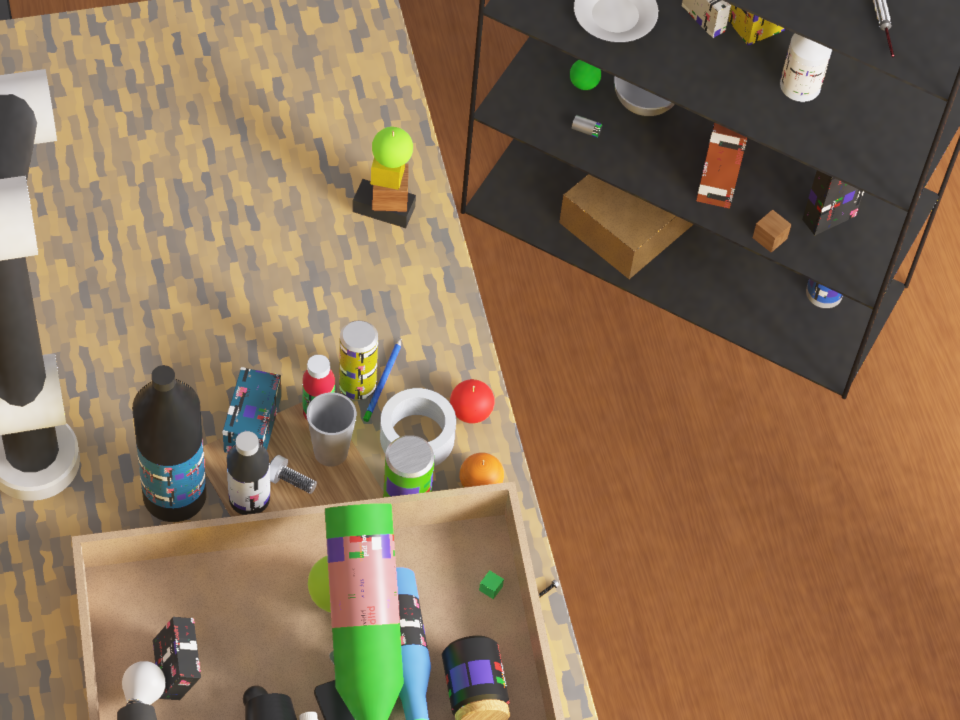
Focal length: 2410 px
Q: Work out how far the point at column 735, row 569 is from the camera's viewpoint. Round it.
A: Around 14 feet.
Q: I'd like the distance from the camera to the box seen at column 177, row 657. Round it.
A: Around 10 feet.
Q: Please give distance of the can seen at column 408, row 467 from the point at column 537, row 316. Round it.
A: Around 4 feet.
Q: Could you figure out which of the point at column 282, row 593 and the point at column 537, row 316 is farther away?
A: The point at column 537, row 316.
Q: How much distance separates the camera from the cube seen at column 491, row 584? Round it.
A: Around 11 feet.
